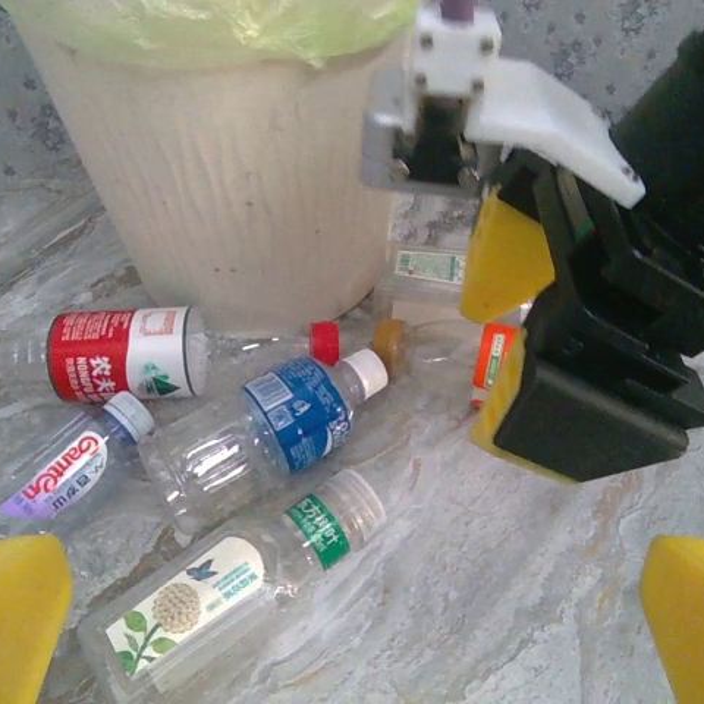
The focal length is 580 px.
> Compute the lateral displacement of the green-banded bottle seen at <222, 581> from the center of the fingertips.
Probably 64 millimetres to the left.
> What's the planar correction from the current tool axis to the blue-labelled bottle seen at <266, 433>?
To line the gripper up with the blue-labelled bottle seen at <266, 433> in its own frame, it should move 51 millimetres to the left and 117 millimetres down.
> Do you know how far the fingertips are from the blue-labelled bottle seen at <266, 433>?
Close to 250 millimetres.
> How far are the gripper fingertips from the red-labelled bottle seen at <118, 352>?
My estimate: 319 millimetres.
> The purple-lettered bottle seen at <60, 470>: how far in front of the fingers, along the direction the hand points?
197 millimetres forward.
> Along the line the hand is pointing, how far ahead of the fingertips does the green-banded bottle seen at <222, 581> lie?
Something like 136 millimetres.
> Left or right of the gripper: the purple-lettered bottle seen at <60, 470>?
My answer: left.
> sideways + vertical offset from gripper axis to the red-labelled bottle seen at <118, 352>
The in-plane displacement from the gripper axis to the red-labelled bottle seen at <118, 352> amounts to 152 millimetres to the left and 89 millimetres down.
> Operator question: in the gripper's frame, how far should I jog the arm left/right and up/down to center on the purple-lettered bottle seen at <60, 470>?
Shift 167 millimetres to the left and 130 millimetres down.
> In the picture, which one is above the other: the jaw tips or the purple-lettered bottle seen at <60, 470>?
In the picture, the purple-lettered bottle seen at <60, 470> is above the jaw tips.
